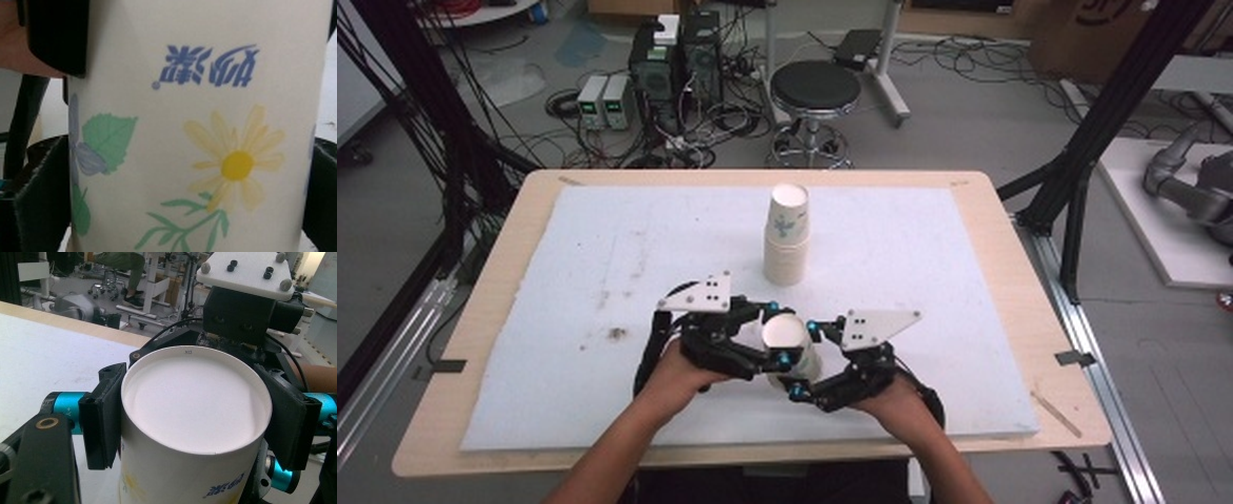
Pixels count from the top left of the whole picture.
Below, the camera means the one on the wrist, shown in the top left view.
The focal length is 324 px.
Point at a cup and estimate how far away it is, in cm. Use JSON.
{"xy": [189, 166], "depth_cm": 6.9}
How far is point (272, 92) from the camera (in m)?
0.066
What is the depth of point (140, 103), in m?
0.066
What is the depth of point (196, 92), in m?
0.064
